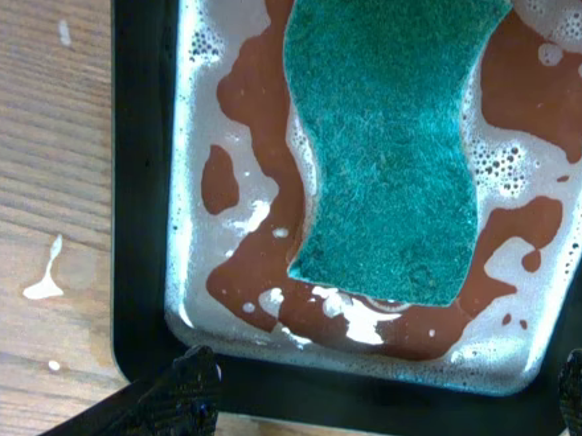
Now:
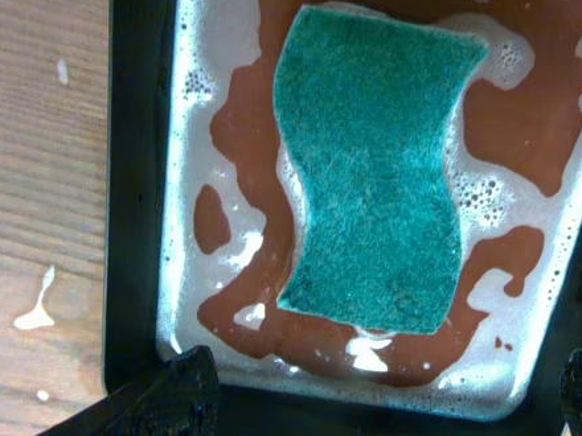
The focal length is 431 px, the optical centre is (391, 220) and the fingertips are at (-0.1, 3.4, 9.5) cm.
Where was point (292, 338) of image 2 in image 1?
[303, 310]
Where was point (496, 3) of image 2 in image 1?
out of view
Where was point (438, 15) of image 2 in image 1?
out of view
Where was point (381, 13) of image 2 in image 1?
out of view
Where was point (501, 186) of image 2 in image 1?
[524, 154]
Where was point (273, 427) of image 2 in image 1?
[283, 399]
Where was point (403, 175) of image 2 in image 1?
[418, 140]
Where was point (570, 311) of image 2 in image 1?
out of view
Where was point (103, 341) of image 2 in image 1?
[112, 313]
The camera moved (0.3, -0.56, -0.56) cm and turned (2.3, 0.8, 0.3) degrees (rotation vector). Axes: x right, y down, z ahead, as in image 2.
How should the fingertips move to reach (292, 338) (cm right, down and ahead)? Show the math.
In image 1: (303, 310)
Lens distortion: small
With the camera's turn undone = (303, 310) rotated by (-2.3, -0.8, -0.3) degrees = (296, 329)
Shift in y = 329 - 338 = -9 px, too small to triangulate
Depth ≈ 19.6 cm
Right of the camera = (x - centre x) * depth / focal length = (292 - 391) * 19.6 / 431 = -4.5 cm
Down from the camera = (y - centre y) * depth / focal length = (338 - 220) * 19.6 / 431 = 5.4 cm
From the fingertips = (right, down, depth) - fingertips = (-4.5, 5.4, 19.6) - (-0.1, 3.4, 9.5) = (-4.4, 2.0, 10.1) cm
Between the fingers? no
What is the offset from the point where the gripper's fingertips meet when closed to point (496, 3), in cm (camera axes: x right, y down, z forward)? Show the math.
In image 1: out of view, so can't triangulate
Depth ≈ 16.2 cm
Right of the camera = (x - centre x) * depth / focal length = (496 - 391) * 16.2 / 431 = 3.9 cm
Down from the camera = (y - centre y) * depth / focal length = (3 - 220) * 16.2 / 431 = -8.2 cm
From the fingertips = (right, down, depth) - fingertips = (3.9, -8.2, 16.2) - (-0.1, 3.4, 9.5) = (4.0, -11.6, 6.7) cm
Between the fingers? no
